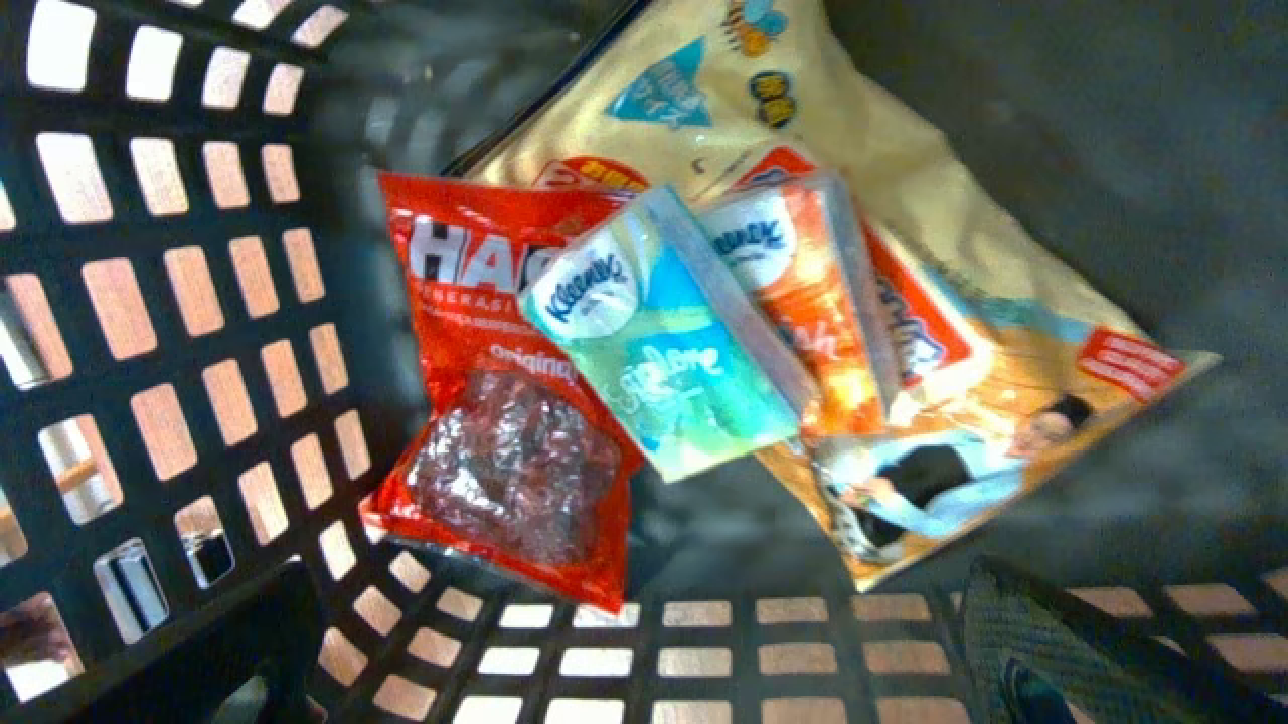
Q1. Roughly how long would you say the packet at pixel (636, 302) is, in m?
A1. 0.074 m

Q2. What is the distance between the camera and the packet at pixel (636, 302), in m?
A2. 0.175 m

Q3. Can the hand, opened 0.03 m, get around the packet at pixel (636, 302)?
A3. no

